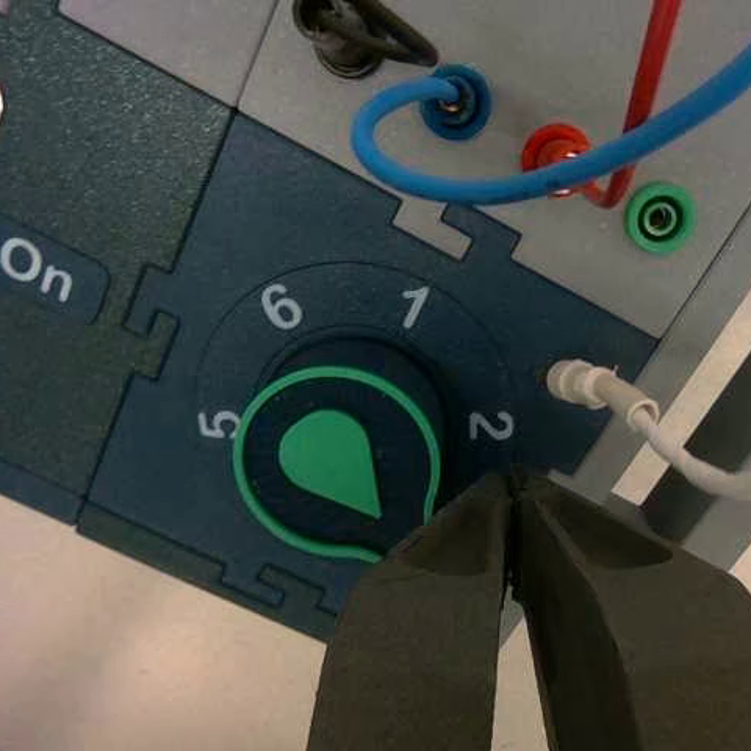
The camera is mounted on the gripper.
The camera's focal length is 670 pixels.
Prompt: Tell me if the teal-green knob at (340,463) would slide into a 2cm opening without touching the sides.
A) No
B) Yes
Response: A) No

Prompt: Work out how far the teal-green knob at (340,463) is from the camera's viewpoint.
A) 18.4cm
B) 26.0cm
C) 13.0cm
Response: C) 13.0cm

